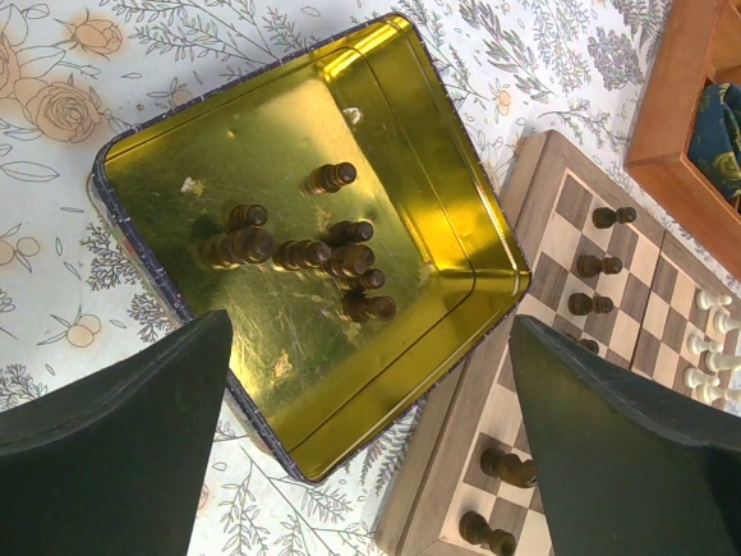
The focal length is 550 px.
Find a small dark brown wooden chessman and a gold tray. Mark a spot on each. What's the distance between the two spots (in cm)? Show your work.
Small dark brown wooden chessman: at (606, 216), depth ≈ 38.4 cm
Gold tray: at (349, 105), depth ≈ 30.7 cm
Gap across the image ≈ 18.4 cm
Depth gap = 38.4 − 30.7 = 7.7 cm
Distance = √(gap across the image² + depth gap²) = √(18.4² + 7.7²) = 19.9 cm
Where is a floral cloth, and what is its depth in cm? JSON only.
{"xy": [18, 45], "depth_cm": 23.2}
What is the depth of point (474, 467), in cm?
32.3
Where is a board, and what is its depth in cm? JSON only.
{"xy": [560, 185], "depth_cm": 37.3}
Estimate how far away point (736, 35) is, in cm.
49.1
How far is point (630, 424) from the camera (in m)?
0.079
